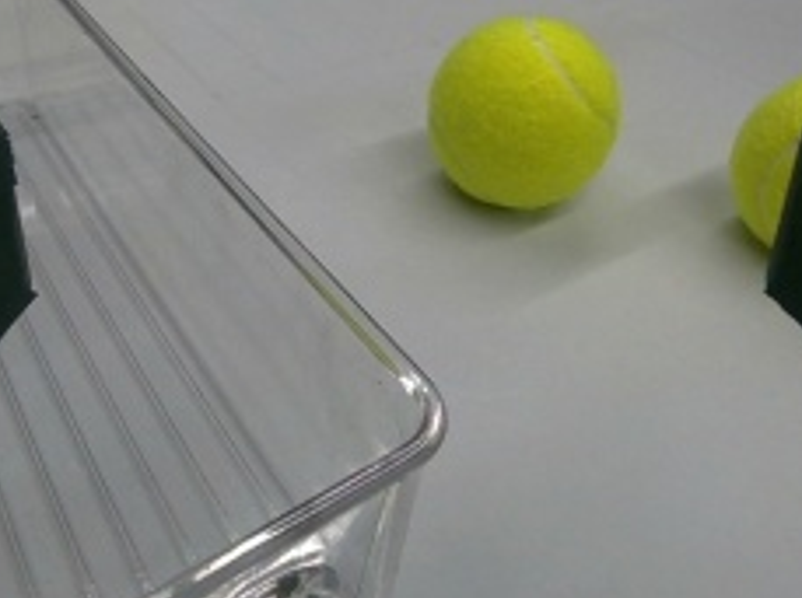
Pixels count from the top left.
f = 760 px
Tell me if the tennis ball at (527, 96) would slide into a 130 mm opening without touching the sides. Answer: yes
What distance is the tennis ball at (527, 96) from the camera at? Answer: approximately 23.9 cm
